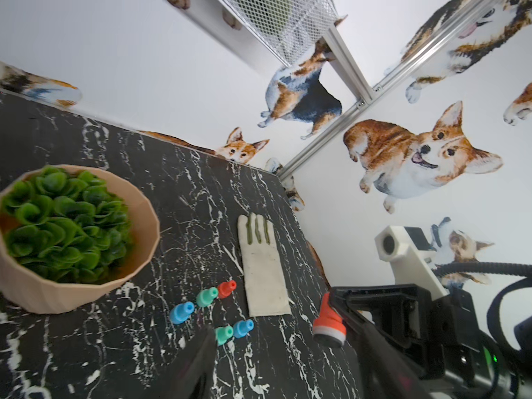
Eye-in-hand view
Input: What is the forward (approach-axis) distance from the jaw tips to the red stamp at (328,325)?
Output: About 7.1 cm
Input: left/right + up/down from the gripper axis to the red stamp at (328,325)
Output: Right by 3.4 cm, down by 8.5 cm
